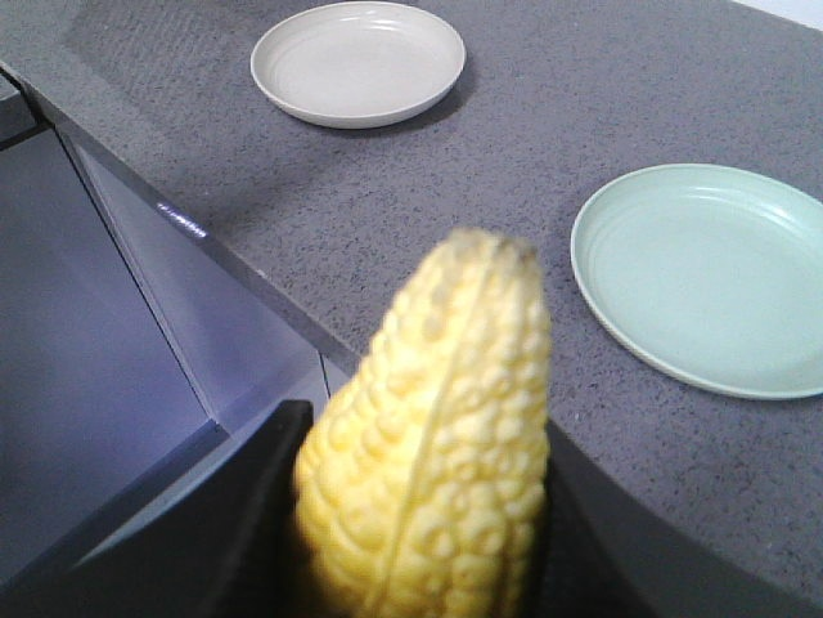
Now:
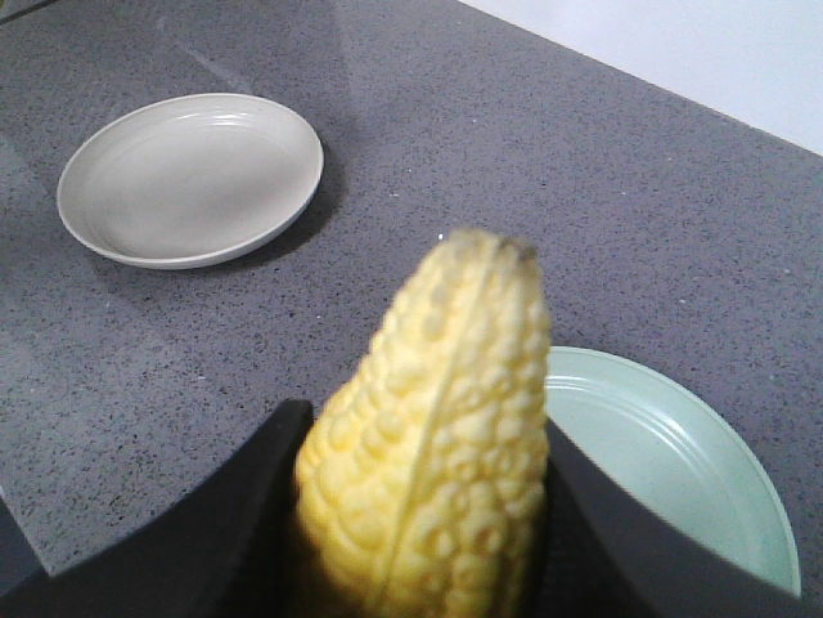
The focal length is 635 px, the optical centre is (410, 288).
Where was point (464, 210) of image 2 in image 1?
[582, 87]
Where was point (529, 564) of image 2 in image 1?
on the gripper
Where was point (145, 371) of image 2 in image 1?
[353, 198]
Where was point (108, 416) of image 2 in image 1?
[334, 226]
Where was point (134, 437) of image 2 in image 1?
[359, 238]
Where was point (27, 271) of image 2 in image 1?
[232, 135]
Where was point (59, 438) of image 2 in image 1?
[300, 240]
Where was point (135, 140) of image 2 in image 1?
[296, 41]
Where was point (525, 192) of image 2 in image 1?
[630, 74]
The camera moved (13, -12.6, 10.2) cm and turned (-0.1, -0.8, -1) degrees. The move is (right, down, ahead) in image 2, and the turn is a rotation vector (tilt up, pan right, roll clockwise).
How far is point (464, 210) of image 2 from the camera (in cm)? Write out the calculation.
In image 1: (582, 87)
Lens distortion: small
Corrected for the turn = (582, 87) rotated by (0.1, 0.8, 1) degrees = (595, 88)
Shift in x = 595 - 464 = 131 px
Pixels from centre = 595 - 410 = 185 px
Depth = (focal length · move right - pixels from centre · move ahead) / shift = (635 · 13 - 185 · 10.2) / 131 = (8255 - 1887) / 131 = 6368 / 131 = 48.6 cm
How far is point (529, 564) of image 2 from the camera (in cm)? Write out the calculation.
In image 1: it moves with the camera, so can't triangulate
Estimated depth ≈ 8.7 cm
